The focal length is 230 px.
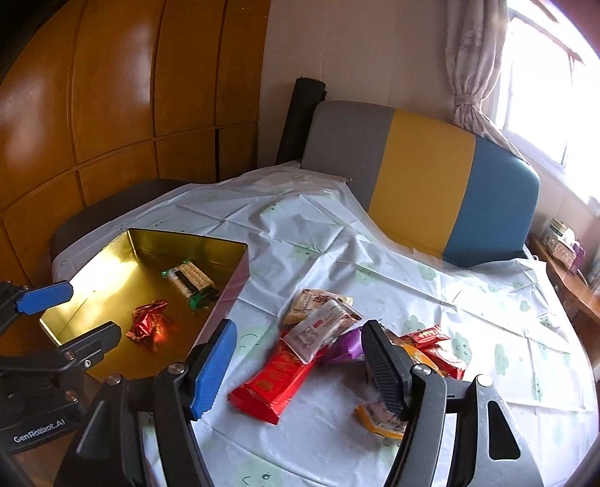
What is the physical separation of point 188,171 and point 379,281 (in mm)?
1087

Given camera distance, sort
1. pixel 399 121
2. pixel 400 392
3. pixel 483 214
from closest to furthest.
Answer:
pixel 400 392, pixel 483 214, pixel 399 121

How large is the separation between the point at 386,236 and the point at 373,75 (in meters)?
0.885

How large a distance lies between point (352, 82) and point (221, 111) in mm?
736

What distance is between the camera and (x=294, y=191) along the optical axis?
688mm

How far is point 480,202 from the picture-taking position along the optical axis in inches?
27.23

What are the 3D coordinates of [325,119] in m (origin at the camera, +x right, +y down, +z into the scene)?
(0.129, -0.666, 0.925)

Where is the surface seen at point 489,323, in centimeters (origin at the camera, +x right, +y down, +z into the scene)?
(36.7, 11.8, 31.8)

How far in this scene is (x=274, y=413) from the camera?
7.43 inches

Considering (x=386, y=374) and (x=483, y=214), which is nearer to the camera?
(x=386, y=374)

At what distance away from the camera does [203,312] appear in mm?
299

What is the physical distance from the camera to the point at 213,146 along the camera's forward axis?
1100mm

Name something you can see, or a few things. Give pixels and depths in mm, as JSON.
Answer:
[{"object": "gold tin box", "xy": [239, 273], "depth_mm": 316}, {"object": "orange pack", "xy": [378, 419], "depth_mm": 182}, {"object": "purple wrapper", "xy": [347, 346], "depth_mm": 225}, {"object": "red foil snack", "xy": [147, 323], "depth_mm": 240}, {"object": "long red pack", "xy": [278, 378], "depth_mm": 220}, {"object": "white sachet", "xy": [318, 330], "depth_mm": 257}]

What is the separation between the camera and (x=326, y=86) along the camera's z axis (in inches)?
40.02

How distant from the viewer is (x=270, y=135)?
53.39 inches

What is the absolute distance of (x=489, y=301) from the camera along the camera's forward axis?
0.365 meters

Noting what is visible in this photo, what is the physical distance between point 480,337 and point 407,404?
0.377 m

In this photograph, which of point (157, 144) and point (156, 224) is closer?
point (156, 224)
